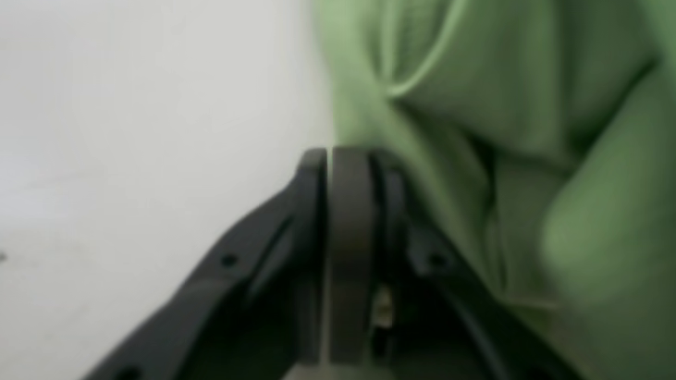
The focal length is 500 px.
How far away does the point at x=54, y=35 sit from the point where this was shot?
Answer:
Around 10 cm.
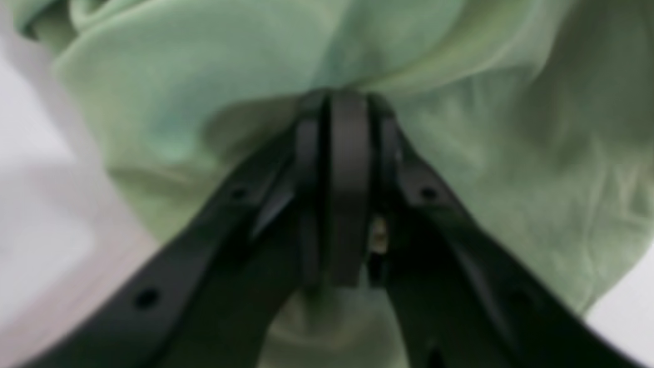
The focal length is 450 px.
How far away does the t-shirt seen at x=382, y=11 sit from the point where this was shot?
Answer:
Around 12 cm.
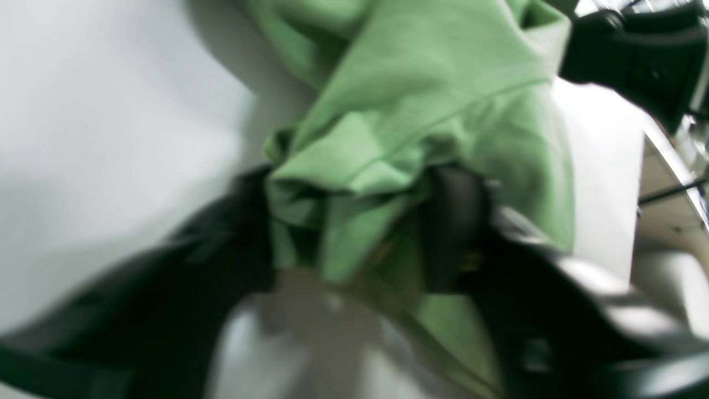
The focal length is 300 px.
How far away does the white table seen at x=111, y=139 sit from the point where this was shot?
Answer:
Around 9 cm.
